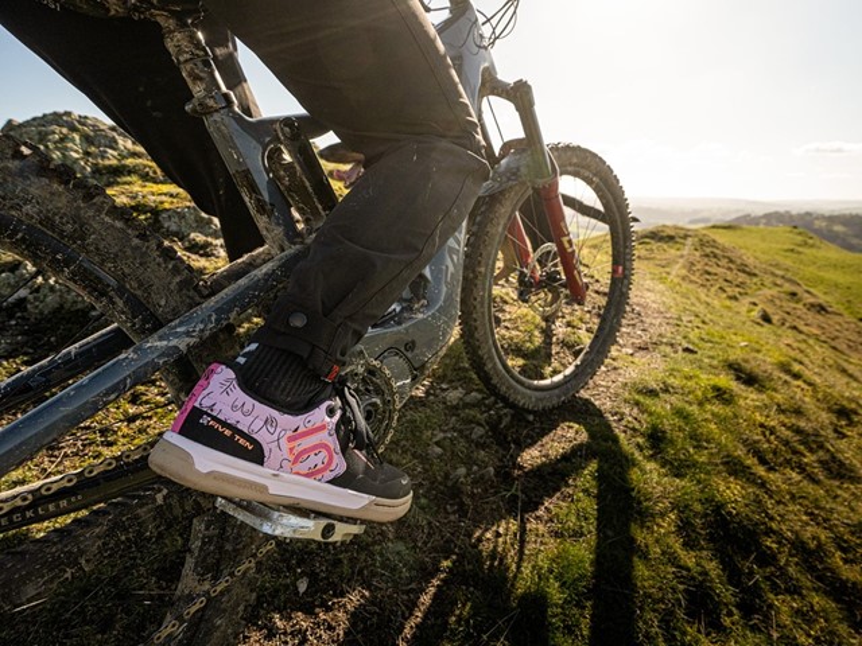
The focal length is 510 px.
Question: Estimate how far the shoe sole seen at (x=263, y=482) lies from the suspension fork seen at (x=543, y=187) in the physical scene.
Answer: About 89.3 cm apart.

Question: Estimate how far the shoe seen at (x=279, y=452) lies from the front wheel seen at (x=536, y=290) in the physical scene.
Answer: About 92.0 cm apart.

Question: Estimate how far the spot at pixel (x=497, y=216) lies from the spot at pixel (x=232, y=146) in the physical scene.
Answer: About 49.5 cm apart.

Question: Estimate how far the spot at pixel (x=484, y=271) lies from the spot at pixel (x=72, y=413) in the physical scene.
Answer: About 67.8 cm apart.

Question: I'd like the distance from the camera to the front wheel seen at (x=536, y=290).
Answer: Approximately 131.3 cm.

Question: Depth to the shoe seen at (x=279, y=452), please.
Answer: The camera is 53.1 cm from the shoe seen at (x=279, y=452).

